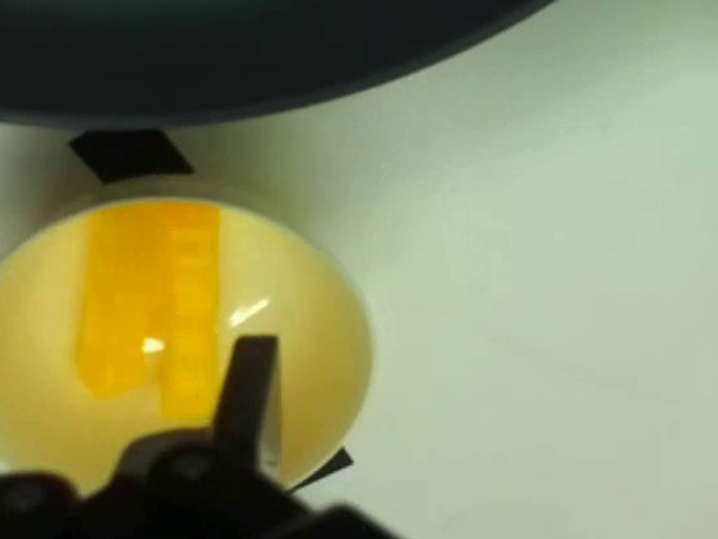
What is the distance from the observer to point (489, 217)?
22.9cm

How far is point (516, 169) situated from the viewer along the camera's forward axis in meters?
0.22

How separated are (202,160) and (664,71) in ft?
0.34

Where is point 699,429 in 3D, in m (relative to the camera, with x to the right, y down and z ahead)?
(0.099, 0.047, 0.283)

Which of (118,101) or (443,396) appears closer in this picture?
(118,101)

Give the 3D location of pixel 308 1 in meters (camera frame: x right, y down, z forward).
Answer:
(-0.009, -0.049, 0.173)

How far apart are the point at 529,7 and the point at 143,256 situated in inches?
3.75

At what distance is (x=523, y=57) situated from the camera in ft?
0.68

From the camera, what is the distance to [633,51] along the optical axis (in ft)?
0.69

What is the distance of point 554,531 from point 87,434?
0.15 meters

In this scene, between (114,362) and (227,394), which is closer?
(227,394)

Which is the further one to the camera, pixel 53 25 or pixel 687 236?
pixel 687 236

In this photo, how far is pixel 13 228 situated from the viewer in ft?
0.69

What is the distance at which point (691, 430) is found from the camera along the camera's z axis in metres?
0.28

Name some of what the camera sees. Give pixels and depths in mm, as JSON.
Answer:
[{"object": "white bowl", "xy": [309, 332], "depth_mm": 218}]

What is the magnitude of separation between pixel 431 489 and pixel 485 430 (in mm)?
26

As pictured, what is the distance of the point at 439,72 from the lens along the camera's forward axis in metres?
0.21

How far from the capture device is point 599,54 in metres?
0.21
